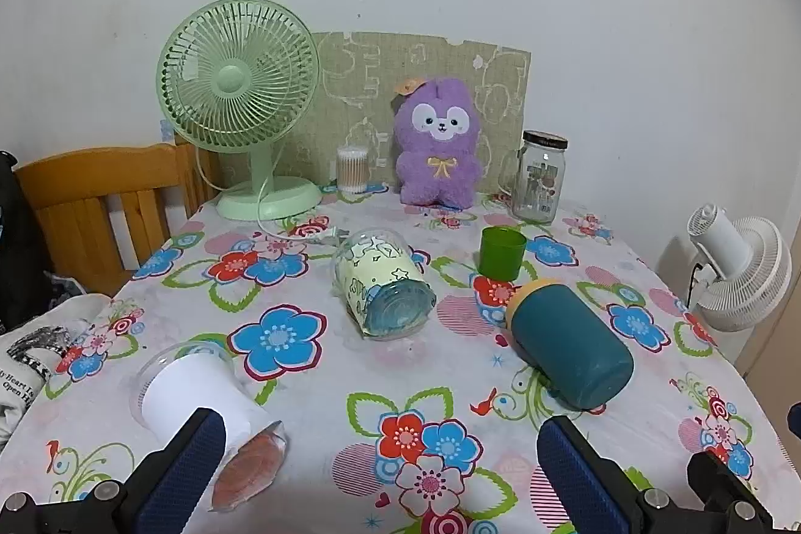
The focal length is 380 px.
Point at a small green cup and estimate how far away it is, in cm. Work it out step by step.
Location: (502, 245)
Edges: (479, 249), (523, 257)
Size in the image = sqrt((523 - 479)^2 + (257 - 249)^2) = 45 px
True size ≈ 5.0 cm
Depth = focal length * true size / size in the image = 380 * 5.0 / 45 = 42.2 cm
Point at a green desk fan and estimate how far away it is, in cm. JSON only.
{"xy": [237, 69], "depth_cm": 36.8}
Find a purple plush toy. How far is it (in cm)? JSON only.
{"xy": [437, 124], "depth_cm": 53.9}
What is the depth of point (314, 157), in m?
0.65
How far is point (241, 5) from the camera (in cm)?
33.2
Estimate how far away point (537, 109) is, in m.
0.58
